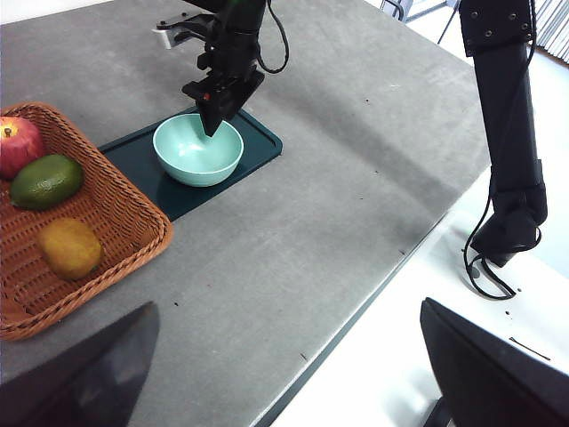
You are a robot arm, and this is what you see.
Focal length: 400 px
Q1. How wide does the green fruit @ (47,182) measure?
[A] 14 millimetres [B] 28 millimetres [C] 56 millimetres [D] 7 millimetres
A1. C

